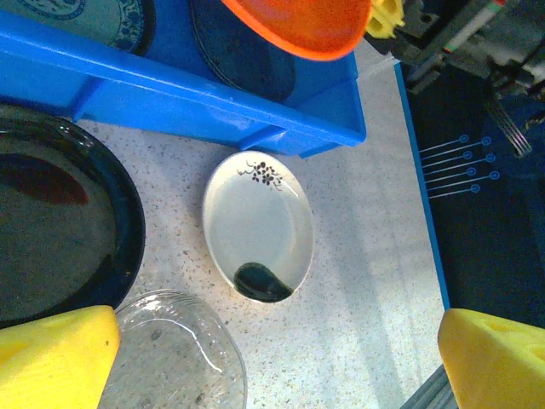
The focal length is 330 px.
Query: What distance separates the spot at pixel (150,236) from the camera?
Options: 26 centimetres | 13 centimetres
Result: 26 centimetres
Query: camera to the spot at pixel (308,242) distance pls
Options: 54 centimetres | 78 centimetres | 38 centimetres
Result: 38 centimetres
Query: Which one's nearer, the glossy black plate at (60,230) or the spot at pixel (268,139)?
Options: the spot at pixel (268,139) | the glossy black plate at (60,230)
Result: the glossy black plate at (60,230)
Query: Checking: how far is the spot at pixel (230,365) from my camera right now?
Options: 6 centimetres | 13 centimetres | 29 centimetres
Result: 29 centimetres
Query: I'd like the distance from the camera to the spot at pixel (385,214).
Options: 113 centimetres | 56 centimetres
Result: 56 centimetres
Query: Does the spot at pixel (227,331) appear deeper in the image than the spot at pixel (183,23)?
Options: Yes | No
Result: No
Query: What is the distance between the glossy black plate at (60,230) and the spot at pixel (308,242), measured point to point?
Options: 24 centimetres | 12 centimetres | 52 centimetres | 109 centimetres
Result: 24 centimetres
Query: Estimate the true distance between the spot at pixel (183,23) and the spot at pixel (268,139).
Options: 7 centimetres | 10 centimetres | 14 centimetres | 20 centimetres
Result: 14 centimetres
